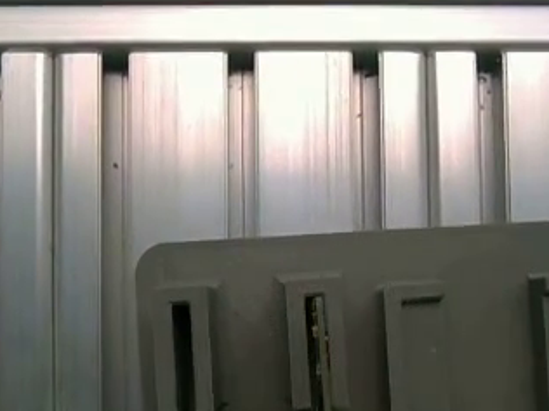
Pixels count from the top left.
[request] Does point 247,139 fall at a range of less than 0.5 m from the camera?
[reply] Yes
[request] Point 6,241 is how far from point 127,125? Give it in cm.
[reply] The distance is about 5.3 cm.
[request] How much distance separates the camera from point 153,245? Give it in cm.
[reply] About 21.0 cm from the camera.
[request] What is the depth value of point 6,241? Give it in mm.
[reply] I'd estimate 218 mm.
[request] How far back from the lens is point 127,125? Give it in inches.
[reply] I'd say 8.8 in.
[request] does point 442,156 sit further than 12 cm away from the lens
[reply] Yes
